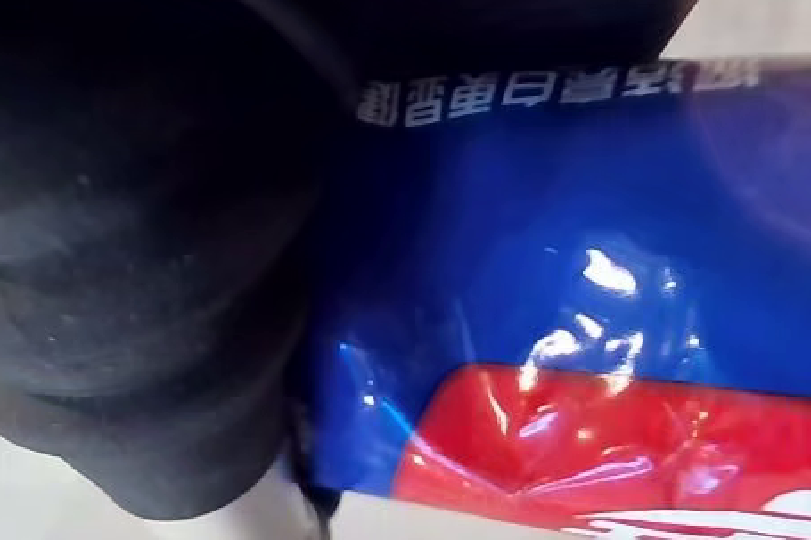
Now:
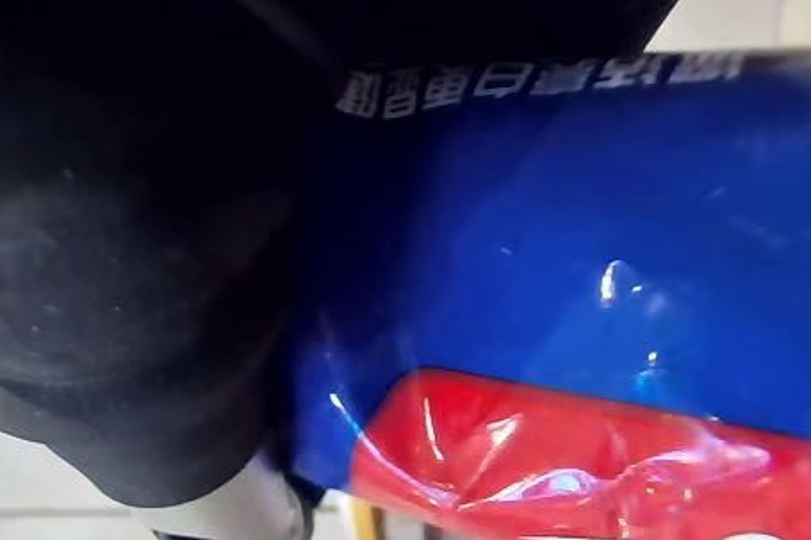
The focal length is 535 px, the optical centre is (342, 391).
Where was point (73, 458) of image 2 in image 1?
on the gripper
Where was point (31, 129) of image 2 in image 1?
on the gripper
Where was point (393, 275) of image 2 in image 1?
moved
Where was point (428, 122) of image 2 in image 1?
moved
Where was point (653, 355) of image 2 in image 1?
moved
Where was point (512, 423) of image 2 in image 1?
moved
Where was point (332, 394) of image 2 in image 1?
moved
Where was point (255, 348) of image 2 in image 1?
on the gripper
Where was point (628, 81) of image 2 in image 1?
on the gripper
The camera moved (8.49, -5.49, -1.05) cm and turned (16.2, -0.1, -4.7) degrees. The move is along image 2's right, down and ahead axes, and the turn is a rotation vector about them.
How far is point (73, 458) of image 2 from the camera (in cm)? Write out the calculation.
In image 1: it moves with the camera, so can't triangulate
Estimated depth ≈ 7.5 cm
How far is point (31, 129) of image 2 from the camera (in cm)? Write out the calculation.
In image 1: it moves with the camera, so can't triangulate
Estimated depth ≈ 4.3 cm
